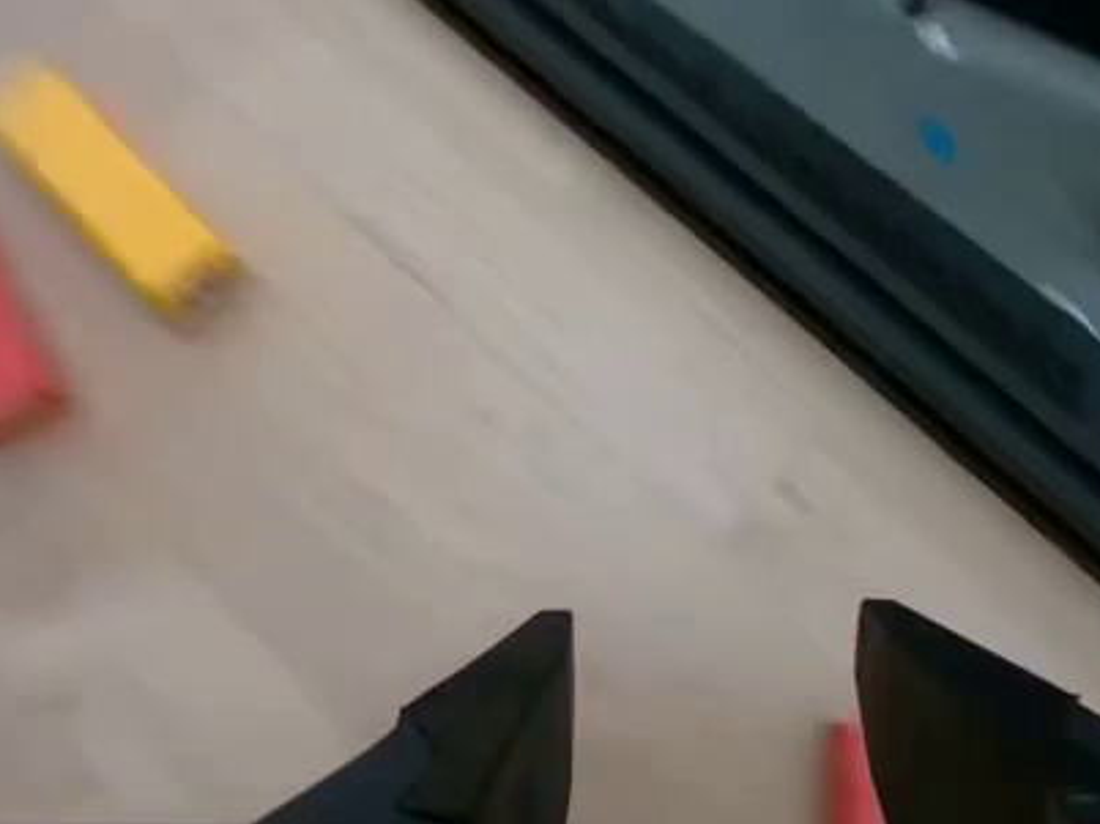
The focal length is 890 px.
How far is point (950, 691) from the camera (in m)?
0.08
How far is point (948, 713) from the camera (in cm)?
7.9
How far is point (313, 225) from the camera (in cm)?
23.6
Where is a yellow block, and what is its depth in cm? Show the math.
Position in the image: (45, 121)
Edge pixels: (3, 81), (206, 292)
Size in pixels = sqrt((206 - 3)**2 + (292 - 81)**2) = 293 px
Real size ~ 7.6 cm
Depth = focal length * real size / size in pixels = 890 * 7.6 / 293 = 23.1 cm
